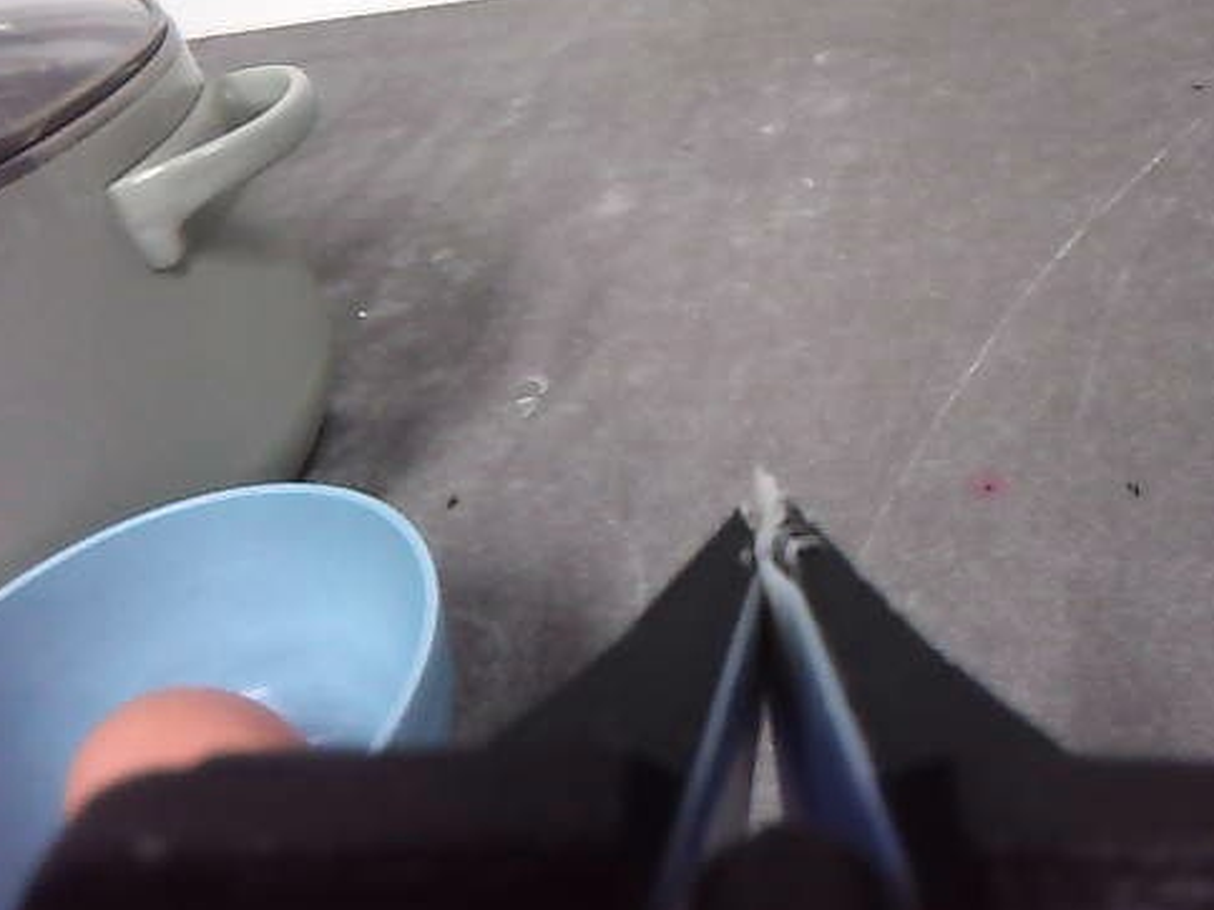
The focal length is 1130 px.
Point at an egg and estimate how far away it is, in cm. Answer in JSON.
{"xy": [179, 742], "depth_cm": 23.2}
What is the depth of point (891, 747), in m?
0.079
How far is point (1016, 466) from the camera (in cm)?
31.4
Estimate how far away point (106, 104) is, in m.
0.280
